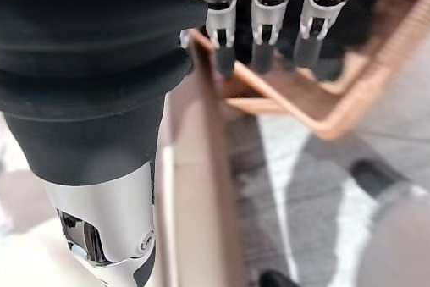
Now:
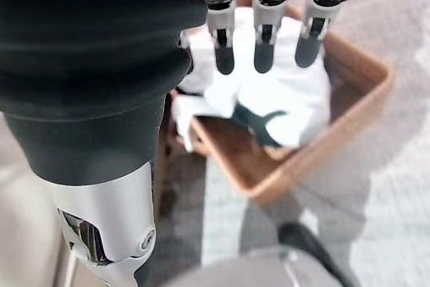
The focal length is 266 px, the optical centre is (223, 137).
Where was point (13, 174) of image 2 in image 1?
hidden
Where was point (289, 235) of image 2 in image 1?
[363, 172]
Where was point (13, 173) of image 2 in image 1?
hidden
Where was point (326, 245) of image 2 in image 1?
[405, 172]
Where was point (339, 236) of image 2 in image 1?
[418, 161]
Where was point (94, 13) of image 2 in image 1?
on the gripper
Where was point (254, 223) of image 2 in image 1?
[322, 168]
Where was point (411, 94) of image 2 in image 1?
out of view
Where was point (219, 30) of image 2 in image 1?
on the gripper
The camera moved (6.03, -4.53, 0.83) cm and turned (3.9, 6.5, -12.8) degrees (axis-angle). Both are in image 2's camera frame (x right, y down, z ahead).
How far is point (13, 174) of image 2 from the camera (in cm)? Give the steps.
In image 1: hidden, so can't triangulate
Depth by eye ≈ 39.8 cm
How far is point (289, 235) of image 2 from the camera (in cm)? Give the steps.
In image 1: (363, 172)
Lens distortion: small
With the camera's turn undone = (363, 172) rotated by (-3.9, -6.5, 12.8) degrees = (316, 214)
Disparity in x = 316 − 289 = 27 px
Pixels from centre = 316 − 223 = 93 px
Depth = (focal length × move right − pixels from centre × move ahead) / disparity = (266 × 6.03 − 93 × 0.83) / 27 = (1603.98 − 77.19) / 27 = 1526.79 / 27 = 56.5 cm
